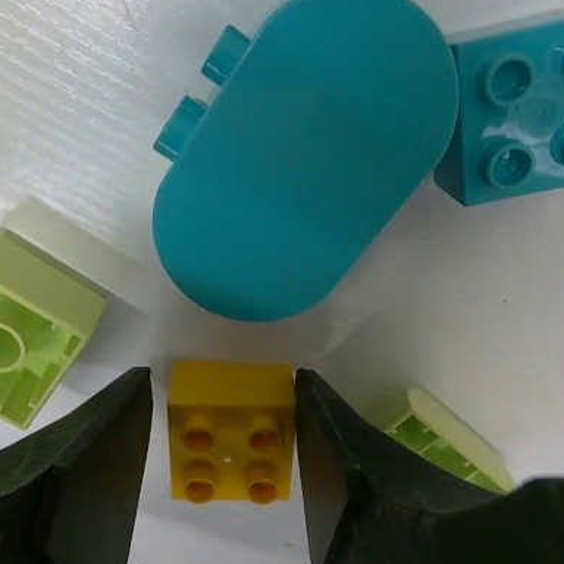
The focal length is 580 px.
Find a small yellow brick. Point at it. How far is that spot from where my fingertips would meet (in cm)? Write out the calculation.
Where the fingertips would meet: at (221, 384), depth ≈ 14.9 cm
Small yellow brick: at (231, 432), depth ≈ 14.0 cm
Ahead = object depth - fingertip depth = 14.0 - 14.9 = -0.9 cm
Right of the fingertips ≈ 0.3 cm
Down from the fingertips ≈ 1.1 cm
Distance = √(ahead² + right² + down²) = √((-0.9)² + 0.3² + 1.1²) = 1.5 cm
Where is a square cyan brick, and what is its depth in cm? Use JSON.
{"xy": [532, 102], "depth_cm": 10.6}
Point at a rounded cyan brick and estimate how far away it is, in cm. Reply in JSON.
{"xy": [304, 154], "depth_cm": 9.8}
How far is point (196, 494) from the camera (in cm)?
14.6
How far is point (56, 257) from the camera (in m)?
0.14
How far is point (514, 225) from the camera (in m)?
0.14
